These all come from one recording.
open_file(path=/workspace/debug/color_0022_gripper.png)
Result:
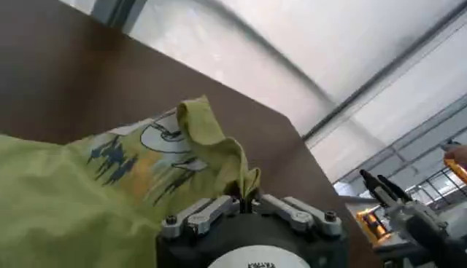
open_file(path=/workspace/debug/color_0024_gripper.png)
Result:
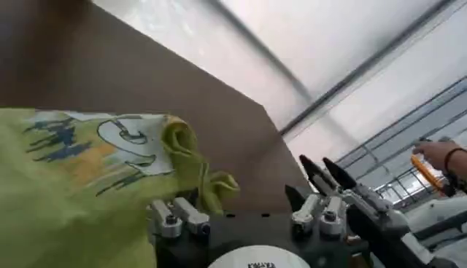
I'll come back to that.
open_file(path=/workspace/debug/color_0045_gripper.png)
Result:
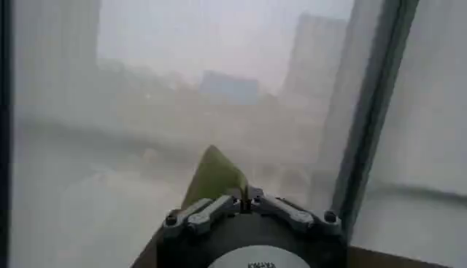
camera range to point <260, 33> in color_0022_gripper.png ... 82.7 centimetres.
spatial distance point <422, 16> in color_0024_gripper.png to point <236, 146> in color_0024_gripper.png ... 107.6 centimetres.
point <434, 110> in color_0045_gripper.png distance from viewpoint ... 74.1 centimetres.
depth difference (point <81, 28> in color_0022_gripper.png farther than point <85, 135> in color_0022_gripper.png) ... 12.3 centimetres.
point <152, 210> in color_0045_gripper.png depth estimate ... 83.0 centimetres.
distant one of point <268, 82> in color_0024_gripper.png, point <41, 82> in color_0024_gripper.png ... Point <268, 82> in color_0024_gripper.png.
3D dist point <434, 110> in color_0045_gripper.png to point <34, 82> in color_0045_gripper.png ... 125.8 centimetres.
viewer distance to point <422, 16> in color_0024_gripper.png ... 102.0 centimetres.
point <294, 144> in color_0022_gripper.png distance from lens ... 78.7 centimetres.
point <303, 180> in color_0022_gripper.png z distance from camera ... 65.2 centimetres.
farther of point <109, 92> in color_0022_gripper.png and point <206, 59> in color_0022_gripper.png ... Point <206, 59> in color_0022_gripper.png.
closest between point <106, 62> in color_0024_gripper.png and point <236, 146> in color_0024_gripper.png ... Point <106, 62> in color_0024_gripper.png.
